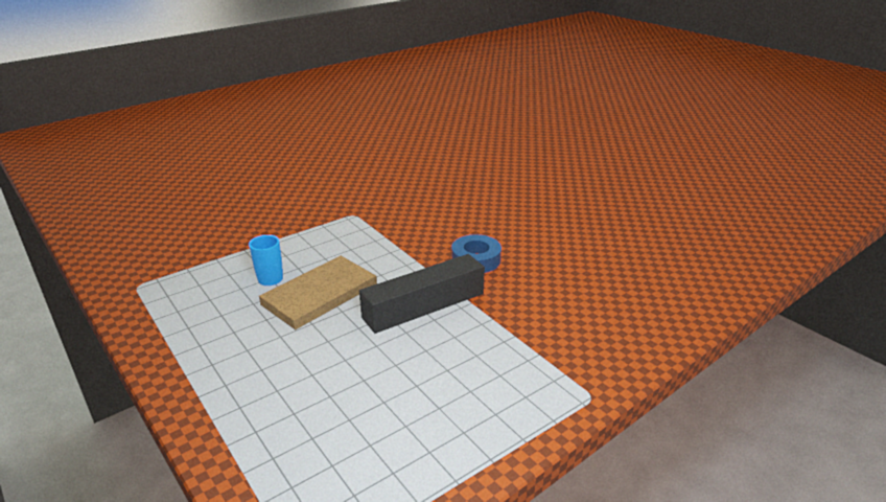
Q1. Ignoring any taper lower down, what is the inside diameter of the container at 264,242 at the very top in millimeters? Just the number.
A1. 30

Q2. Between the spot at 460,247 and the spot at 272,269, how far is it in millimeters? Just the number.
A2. 225

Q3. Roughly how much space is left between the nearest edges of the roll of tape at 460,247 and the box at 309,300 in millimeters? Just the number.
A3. 99

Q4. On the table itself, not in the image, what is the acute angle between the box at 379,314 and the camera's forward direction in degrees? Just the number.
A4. 59

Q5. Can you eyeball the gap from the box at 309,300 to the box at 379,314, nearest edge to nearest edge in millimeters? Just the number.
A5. 35

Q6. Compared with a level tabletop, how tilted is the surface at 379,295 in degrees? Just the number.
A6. 1

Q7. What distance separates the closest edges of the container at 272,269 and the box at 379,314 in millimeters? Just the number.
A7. 123

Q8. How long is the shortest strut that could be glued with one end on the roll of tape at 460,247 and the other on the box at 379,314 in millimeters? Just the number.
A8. 17

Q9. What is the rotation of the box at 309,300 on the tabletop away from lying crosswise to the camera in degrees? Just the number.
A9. 47

